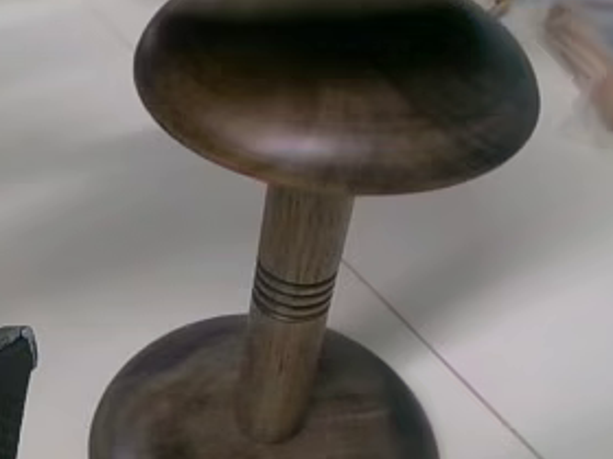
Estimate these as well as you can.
The hat stand at pixel [309, 289] — depth?
[A] 14.8 cm
[B] 8.0 cm
[C] 4.3 cm
[D] 27.3 cm
D
What's the depth of the spot at [298, 162] in this frame?
[A] 17.0 cm
[B] 37.5 cm
[C] 25.2 cm
[D] 55.6 cm
A
Please tell me whether the spot at [388, 127] or the spot at [388, 416] is farther from the camera.
[A] the spot at [388, 416]
[B] the spot at [388, 127]
A
If you measured from the camera, would the spot at [434, 121] or the spot at [204, 335] be closer?
[A] the spot at [204, 335]
[B] the spot at [434, 121]
B
What distance is the spot at [325, 425] from the camera at?
[A] 24.4 cm
[B] 49.3 cm
[C] 34.7 cm
C
Based on this photo, what's the distance between the hat stand at pixel [309, 289] and the spot at [325, 425]?
[A] 16.6 cm
[B] 9.6 cm
[C] 28.7 cm
B
What is the depth value of the spot at [395, 444]?
[A] 66.1 cm
[B] 34.3 cm
B
I'm wondering how far the spot at [204, 335] is from the spot at [388, 416].
[A] 19.7 cm
[B] 9.0 cm
[C] 13.3 cm
[D] 6.1 cm
B
